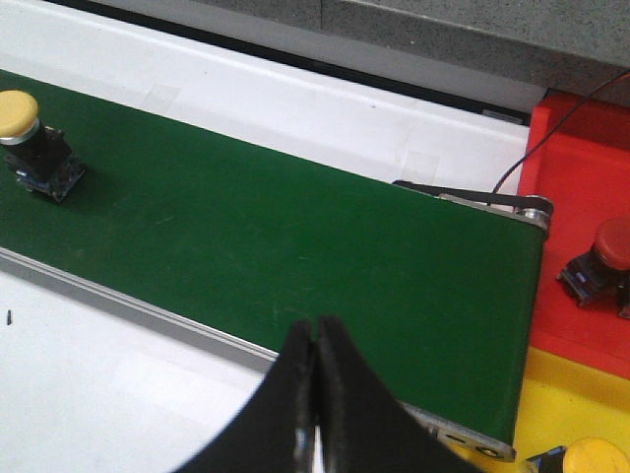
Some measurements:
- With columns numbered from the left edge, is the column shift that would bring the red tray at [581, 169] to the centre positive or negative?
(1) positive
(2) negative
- 2
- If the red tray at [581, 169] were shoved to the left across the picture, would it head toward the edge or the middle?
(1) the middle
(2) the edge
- 1
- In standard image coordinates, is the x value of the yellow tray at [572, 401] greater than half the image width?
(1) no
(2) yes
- 2
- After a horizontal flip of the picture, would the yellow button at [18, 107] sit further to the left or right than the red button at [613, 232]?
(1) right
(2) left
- 1
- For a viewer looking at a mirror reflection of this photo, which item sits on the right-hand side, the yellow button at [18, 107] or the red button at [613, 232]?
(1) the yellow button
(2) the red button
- 1
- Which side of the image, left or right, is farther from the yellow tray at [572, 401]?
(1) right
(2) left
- 2
